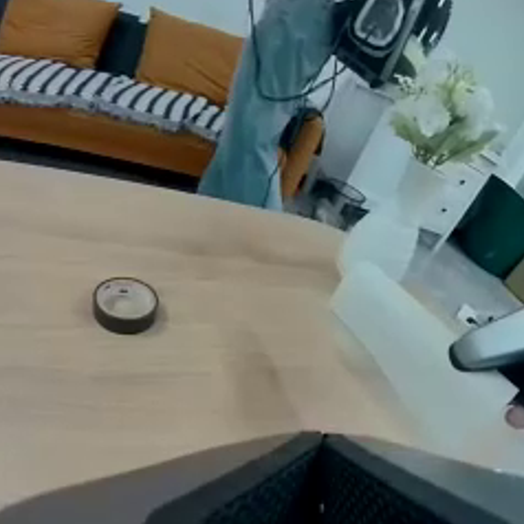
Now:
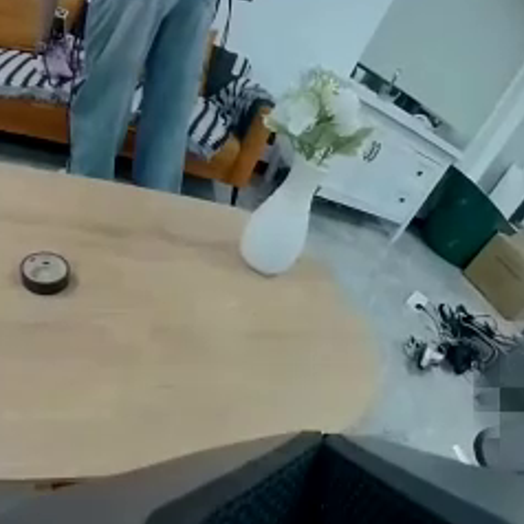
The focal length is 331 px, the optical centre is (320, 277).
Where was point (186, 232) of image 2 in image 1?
[273, 249]
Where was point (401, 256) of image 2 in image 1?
[444, 268]
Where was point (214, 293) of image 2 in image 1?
[323, 322]
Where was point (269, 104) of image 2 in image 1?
[317, 113]
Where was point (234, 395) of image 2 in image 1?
hidden
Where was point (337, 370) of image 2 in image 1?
hidden
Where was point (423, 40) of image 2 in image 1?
[458, 47]
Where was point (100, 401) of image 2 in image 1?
hidden
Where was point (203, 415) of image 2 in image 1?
hidden
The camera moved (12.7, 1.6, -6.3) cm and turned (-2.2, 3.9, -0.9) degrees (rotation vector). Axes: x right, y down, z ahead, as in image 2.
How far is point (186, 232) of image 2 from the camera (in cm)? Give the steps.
Same point in image 1: (273, 249)
Lens distortion: too large to triangulate
Estimated depth: about 53.9 cm
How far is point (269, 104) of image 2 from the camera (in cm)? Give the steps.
Same point in image 1: (317, 113)
Lens distortion: too large to triangulate
Estimated depth: about 134.9 cm
